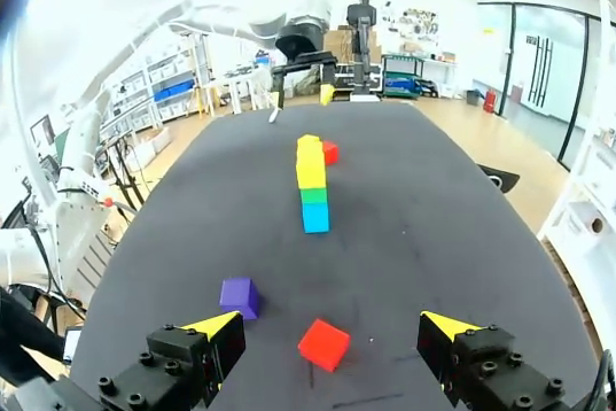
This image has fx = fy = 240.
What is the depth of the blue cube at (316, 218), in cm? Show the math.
True span ~ 3.6 cm
Opposite edges: (316, 203), (316, 232)
Span in pixels = 232 - 203 = 29 px
Distance = focal length * true span / span in pixels = 240 * 3.6 / 29 = 29.8 cm
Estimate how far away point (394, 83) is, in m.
3.46
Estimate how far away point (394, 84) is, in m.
3.47
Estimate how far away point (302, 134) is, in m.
0.52
